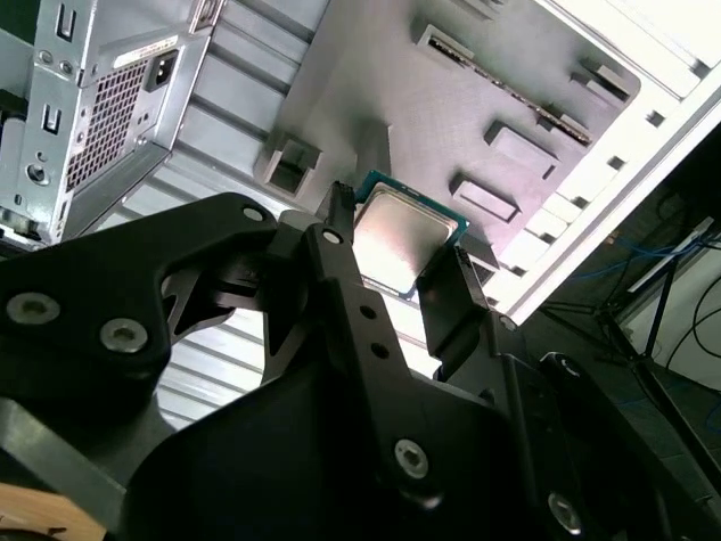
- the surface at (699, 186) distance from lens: 1122 mm
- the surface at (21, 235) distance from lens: 204 mm
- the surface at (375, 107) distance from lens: 327 mm
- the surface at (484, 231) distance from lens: 383 mm
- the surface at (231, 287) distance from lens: 106 mm
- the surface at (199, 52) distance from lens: 306 mm
